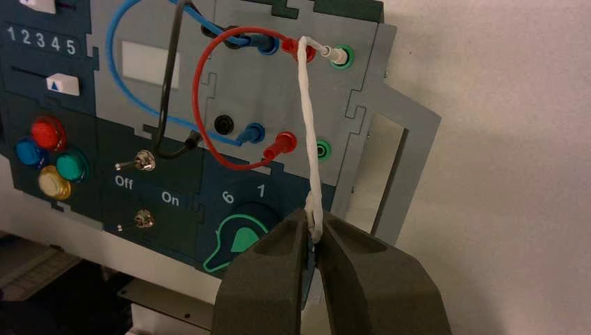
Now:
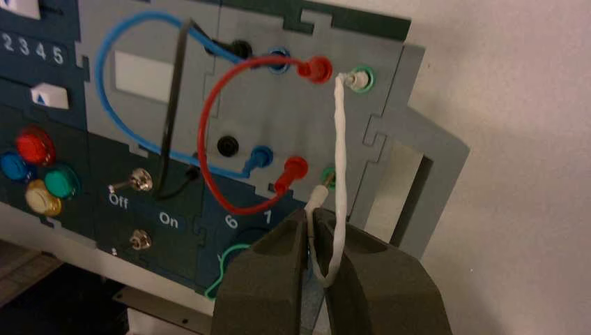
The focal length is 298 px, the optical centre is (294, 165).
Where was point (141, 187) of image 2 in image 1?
[144, 167]
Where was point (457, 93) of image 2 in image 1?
[437, 77]
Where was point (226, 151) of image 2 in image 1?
[222, 129]
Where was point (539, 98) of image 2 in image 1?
[513, 79]
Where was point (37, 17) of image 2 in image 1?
[52, 11]
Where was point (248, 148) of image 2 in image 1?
[242, 125]
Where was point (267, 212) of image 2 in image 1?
[261, 186]
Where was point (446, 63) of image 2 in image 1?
[426, 49]
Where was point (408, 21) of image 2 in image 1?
[381, 4]
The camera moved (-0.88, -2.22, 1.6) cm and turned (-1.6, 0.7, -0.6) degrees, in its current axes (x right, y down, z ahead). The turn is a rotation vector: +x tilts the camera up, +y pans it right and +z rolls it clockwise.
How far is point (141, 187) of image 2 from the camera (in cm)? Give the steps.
In image 1: (144, 167)
Lens distortion: small
Without the rotation = (144, 167) rotated by (1.6, -0.7, 0.6) degrees = (139, 157)
Shift in y = 157 - 187 = -30 px
Pixels from centre = 157 - 165 = -8 px
Depth = (focal length * move down - pixels from centre * move ahead) / shift = (298 * (-2.22) - (-8) * 1.6) / (-30) = (-661.56 - (-12.8)) / (-30) = -648.76 / (-30) = 21.6 cm
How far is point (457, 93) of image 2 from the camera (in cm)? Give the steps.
In image 1: (437, 77)
Lens distortion: small
Without the rotation = (437, 77) rotated by (1.6, -0.7, 0.6) degrees = (435, 70)
Shift in y = 70 - 93 = -23 px
Pixels from centre = 70 - 165 = -95 px
Depth = (focal length * move down - pixels from centre * move ahead) / shift = (298 * (-2.22) - (-95) * 1.6) / (-23) = (-661.56 - (-152)) / (-23) = -509.56 / (-23) = 22.2 cm
